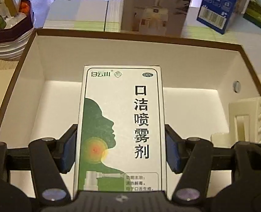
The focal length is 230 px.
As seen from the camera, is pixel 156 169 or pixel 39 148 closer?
pixel 39 148

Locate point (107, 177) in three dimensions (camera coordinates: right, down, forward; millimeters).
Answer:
(-13, 41, 123)

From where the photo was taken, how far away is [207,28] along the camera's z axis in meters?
0.57

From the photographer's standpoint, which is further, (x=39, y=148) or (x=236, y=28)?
(x=236, y=28)

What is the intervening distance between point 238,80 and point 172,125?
0.445 ft

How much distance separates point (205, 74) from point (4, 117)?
33.1 centimetres

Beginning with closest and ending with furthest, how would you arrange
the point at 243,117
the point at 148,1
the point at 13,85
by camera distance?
the point at 243,117
the point at 13,85
the point at 148,1

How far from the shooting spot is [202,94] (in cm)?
42.3

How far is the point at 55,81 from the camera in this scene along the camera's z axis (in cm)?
39.7

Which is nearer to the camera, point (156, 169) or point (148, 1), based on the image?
point (156, 169)

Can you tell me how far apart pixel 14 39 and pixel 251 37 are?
0.92 metres

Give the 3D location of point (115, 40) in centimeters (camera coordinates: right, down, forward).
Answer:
(-2.2, -9.7, 32.8)

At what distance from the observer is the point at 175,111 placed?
39.5 centimetres

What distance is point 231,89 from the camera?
0.38m

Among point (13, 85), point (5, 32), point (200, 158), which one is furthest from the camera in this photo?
point (5, 32)

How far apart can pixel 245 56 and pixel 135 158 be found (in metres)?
0.29

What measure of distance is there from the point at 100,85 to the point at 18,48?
0.94 metres

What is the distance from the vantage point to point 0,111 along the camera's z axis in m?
0.22

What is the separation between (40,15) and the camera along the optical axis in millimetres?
1368

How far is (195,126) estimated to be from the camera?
380 mm

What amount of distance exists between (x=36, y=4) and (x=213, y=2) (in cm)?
128.9

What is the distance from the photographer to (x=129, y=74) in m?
0.15

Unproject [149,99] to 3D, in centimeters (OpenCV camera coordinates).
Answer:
(1.2, -0.4, 14.3)
